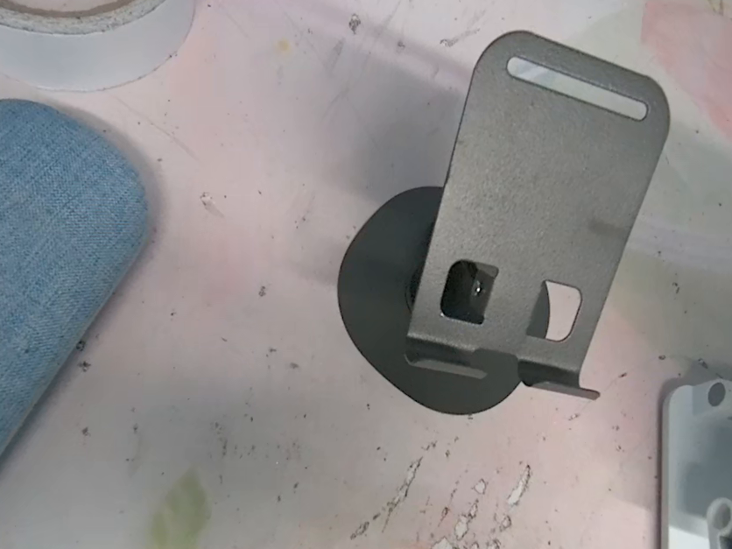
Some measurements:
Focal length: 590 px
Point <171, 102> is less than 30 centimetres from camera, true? Yes.
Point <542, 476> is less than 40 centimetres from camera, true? Yes.
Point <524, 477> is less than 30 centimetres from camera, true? Yes.
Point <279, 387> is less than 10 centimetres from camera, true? No.
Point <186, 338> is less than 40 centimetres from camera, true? Yes.
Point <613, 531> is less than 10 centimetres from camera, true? No.
